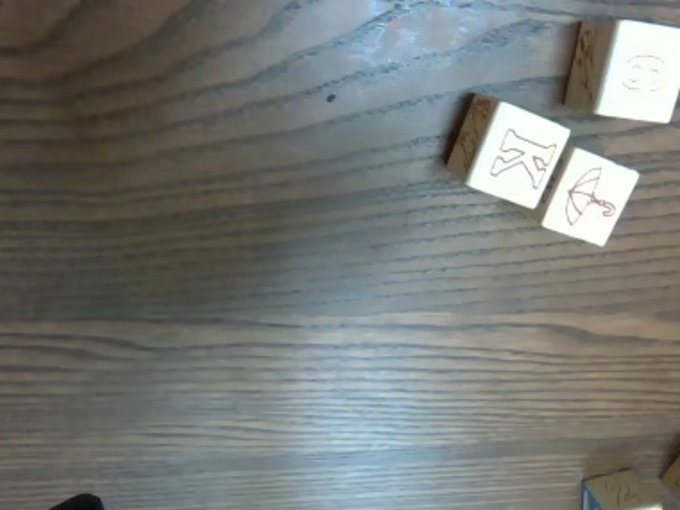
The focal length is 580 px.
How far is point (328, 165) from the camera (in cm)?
21.9
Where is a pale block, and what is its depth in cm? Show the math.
Pixel: (505, 154)
Edge pixels: (490, 193), (523, 109)
Size in the image = sqrt((523 - 490)^2 + (193 - 109)^2) = 90 px
True size ≈ 2.9 cm
Distance = focal length * true size / size in the image = 580 * 2.9 / 90 = 18.7 cm
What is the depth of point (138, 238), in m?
0.218
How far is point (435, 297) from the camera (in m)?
0.253
